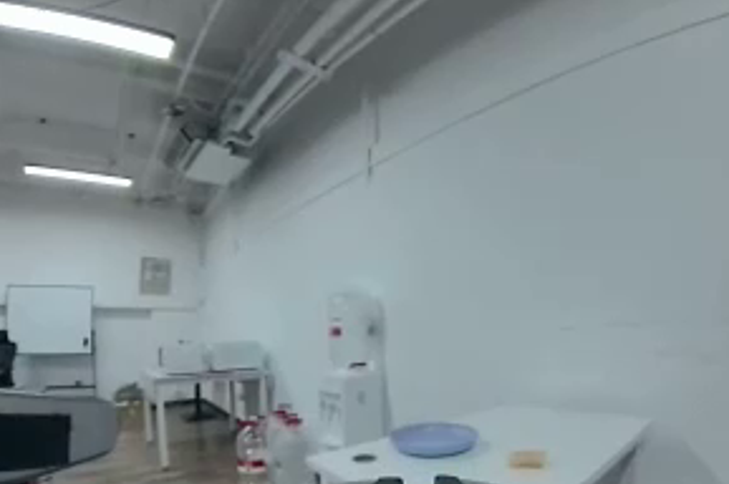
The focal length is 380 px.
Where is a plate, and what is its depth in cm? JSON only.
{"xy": [435, 439], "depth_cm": 101.7}
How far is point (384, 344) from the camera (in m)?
2.21
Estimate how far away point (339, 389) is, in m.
2.02
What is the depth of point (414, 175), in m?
2.06
